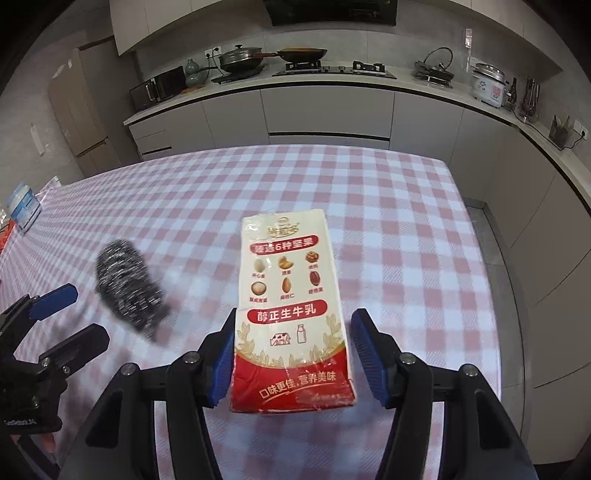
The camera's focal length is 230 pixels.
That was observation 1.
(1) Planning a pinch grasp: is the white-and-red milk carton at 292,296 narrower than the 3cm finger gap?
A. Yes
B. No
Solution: B.
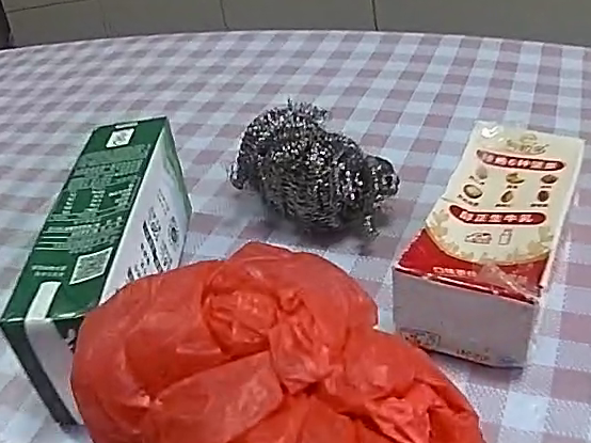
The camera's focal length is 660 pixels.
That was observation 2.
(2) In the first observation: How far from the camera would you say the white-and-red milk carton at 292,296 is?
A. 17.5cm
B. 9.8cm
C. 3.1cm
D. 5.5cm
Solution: B.
